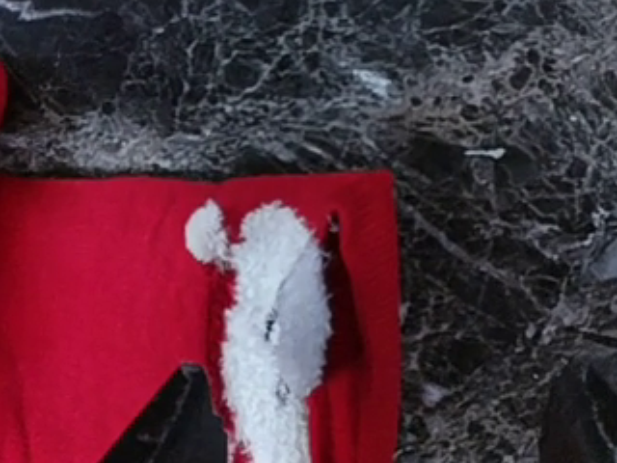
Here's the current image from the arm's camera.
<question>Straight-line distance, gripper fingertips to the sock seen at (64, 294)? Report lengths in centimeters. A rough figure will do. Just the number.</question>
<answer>9</answer>
